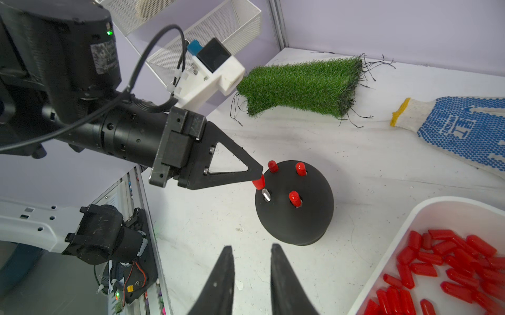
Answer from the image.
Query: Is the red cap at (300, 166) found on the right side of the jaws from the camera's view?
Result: yes
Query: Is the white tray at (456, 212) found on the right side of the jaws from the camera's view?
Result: yes
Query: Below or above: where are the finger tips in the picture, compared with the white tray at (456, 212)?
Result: In the picture, the finger tips are below the white tray at (456, 212).
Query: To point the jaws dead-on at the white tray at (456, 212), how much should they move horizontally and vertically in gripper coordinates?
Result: It's 24.7 cm to the right and 6.6 cm down in the gripper's frame.
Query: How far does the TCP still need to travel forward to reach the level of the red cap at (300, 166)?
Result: 13.9 cm in the pointing direction.
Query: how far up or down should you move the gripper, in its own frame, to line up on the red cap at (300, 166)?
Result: In gripper coordinates, the vertical correction needed to align with the red cap at (300, 166) is 3.0 cm down.
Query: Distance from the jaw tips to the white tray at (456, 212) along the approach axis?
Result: 9.9 cm in the pointing direction.
